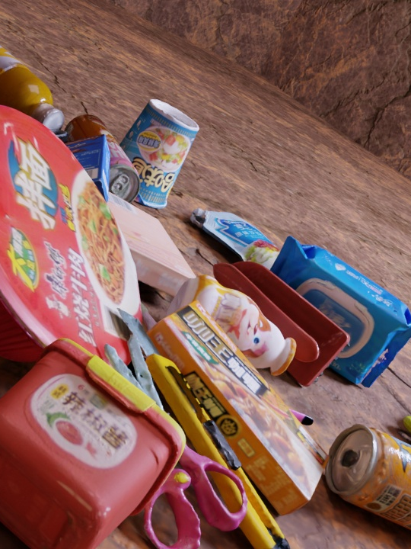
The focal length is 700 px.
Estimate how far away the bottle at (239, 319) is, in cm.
59.7
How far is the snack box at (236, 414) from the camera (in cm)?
50.1
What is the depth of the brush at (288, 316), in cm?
67.8
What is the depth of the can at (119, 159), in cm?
82.7
